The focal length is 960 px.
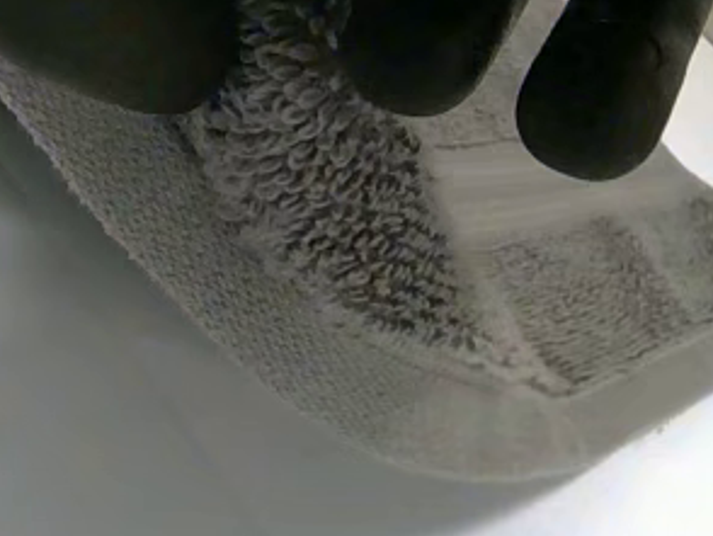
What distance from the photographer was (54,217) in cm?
19.8

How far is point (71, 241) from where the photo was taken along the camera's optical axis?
0.197 metres

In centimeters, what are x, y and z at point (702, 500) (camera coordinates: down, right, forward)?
(6.6, 9.9, 28.8)

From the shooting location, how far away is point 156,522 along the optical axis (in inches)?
6.85

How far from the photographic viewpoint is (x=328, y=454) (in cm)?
20.9

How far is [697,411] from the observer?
1.038 feet

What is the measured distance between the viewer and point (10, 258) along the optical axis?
0.608 feet

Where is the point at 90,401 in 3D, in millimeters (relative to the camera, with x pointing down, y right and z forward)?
(25, -50, 179)

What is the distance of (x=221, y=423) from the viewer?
0.196m

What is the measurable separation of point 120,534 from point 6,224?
66mm

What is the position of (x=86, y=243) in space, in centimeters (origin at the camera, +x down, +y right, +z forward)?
(-0.5, -5.7, 19.9)

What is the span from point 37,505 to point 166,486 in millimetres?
25

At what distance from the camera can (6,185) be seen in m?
0.194

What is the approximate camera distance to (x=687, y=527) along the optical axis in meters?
0.275
